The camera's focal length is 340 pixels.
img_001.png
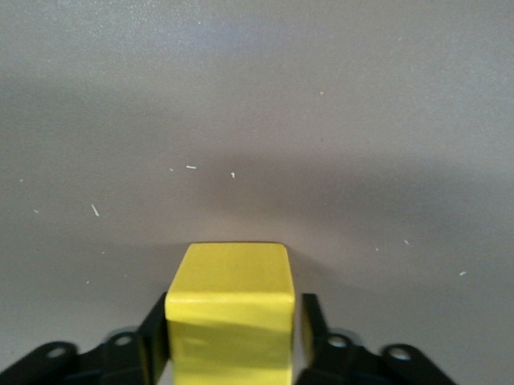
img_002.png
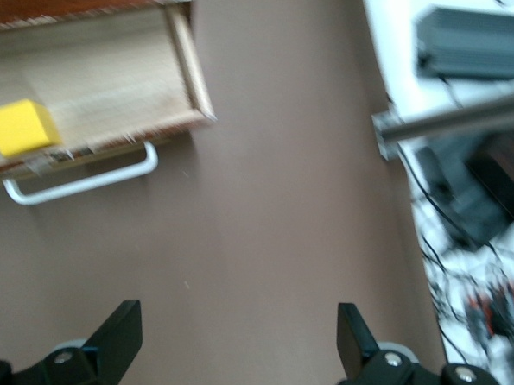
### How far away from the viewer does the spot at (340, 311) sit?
~5.5 inches.

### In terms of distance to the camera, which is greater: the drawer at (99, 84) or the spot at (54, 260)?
The spot at (54, 260).

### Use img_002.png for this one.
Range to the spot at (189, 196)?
~22.6 inches.

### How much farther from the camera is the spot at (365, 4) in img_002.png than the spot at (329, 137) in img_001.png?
18.8 inches.

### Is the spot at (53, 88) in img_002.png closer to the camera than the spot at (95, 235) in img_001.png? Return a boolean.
False

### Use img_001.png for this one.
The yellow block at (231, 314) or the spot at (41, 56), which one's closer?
The yellow block at (231, 314).

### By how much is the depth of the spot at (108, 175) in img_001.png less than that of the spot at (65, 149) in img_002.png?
8.3 inches.

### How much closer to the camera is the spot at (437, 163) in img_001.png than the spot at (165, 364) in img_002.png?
16.1 inches.

